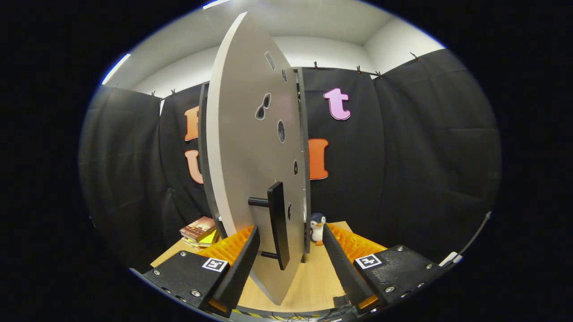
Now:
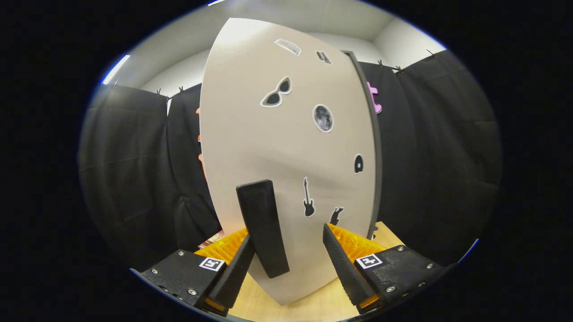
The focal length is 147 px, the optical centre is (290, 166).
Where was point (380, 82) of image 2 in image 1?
[354, 88]
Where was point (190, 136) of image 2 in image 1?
[179, 135]
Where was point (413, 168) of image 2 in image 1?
[380, 172]
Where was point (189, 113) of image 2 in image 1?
[178, 114]
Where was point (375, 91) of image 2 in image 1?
[345, 98]
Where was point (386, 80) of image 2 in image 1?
[361, 86]
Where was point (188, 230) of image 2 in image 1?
[173, 218]
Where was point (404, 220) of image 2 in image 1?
[371, 221]
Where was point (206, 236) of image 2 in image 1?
[187, 222]
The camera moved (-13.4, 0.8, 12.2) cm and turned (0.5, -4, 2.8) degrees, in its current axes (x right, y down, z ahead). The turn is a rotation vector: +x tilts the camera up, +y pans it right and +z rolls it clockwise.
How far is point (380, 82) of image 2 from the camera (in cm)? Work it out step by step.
In image 1: (354, 88)
Lens distortion: too large to triangulate
Estimated depth ≈ 69.5 cm
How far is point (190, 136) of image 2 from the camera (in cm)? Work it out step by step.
In image 1: (179, 135)
Lens distortion: too large to triangulate
Estimated depth ≈ 82.4 cm
